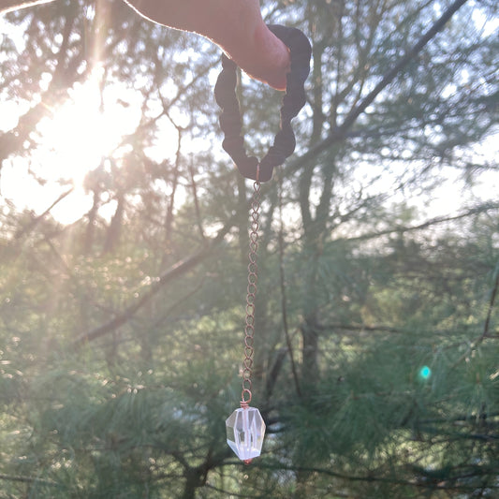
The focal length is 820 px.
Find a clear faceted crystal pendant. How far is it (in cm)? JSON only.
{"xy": [245, 432], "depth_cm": 41.0}
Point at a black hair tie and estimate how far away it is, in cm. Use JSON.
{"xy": [286, 109], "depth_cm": 40.7}
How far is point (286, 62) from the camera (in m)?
0.404
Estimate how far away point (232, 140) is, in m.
0.412
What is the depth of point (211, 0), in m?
0.370
